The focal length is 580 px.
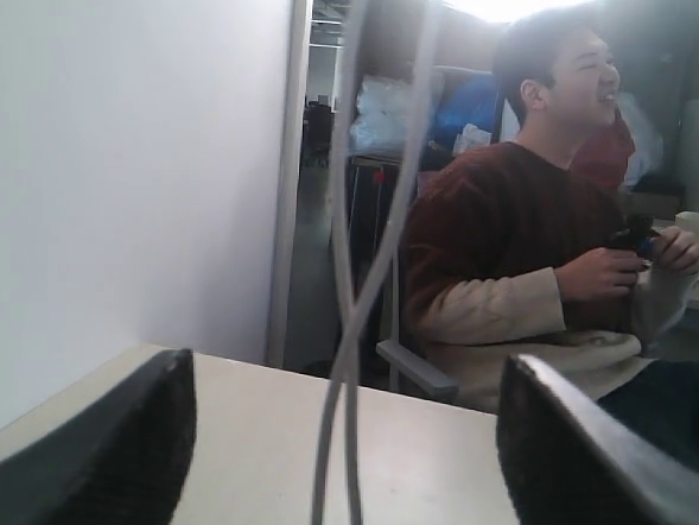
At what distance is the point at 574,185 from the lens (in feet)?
3.44

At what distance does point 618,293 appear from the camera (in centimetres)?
89.8

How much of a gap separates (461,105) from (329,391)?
9.762 ft

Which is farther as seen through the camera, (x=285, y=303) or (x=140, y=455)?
(x=285, y=303)

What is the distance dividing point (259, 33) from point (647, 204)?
303.4 cm

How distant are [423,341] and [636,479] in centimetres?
96.9

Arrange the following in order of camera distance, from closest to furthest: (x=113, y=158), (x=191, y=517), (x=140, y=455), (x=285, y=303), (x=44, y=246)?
(x=140, y=455)
(x=191, y=517)
(x=44, y=246)
(x=113, y=158)
(x=285, y=303)

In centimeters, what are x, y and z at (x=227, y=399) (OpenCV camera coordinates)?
(-14.9, 16.7, 72.2)

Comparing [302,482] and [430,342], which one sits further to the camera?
[430,342]

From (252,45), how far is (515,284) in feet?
2.05

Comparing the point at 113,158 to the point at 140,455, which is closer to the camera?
the point at 140,455

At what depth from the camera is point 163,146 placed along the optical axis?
0.82 meters

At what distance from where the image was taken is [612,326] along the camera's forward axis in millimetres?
1034

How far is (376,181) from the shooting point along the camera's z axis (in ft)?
7.81

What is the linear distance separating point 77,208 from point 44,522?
674 millimetres

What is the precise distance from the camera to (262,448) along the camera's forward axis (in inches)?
24.90

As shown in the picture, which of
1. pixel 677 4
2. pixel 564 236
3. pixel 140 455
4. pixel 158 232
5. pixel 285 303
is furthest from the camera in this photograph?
pixel 677 4

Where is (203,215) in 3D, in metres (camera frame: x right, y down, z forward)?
(-0.248, -0.080, 0.989)

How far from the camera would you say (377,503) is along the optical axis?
0.57 meters

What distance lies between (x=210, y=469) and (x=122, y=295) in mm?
312

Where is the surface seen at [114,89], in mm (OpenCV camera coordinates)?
(-279, -205, 690)

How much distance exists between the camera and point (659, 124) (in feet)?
11.15

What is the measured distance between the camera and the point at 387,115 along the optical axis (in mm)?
3478
